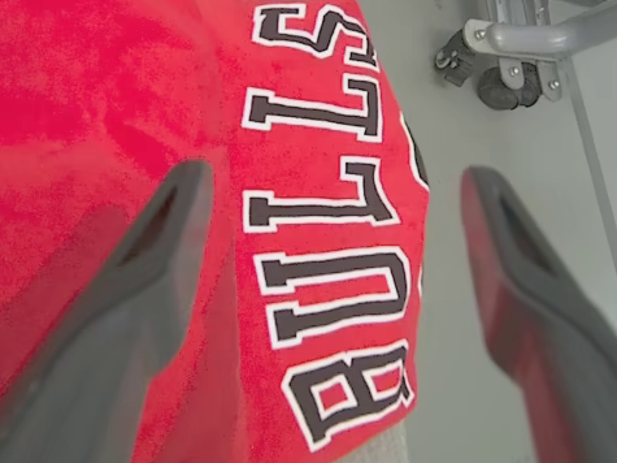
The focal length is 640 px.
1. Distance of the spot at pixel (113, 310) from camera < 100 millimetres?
yes
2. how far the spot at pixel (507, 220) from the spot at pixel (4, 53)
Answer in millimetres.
Somewhere around 103 millimetres.
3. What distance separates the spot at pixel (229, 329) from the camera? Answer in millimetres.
Maybe 167 millimetres.
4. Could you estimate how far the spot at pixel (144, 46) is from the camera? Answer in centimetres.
It's roughly 15.0 centimetres from the lens.
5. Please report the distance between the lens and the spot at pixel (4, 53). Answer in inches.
It's 5.0 inches away.
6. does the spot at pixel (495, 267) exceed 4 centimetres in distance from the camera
yes
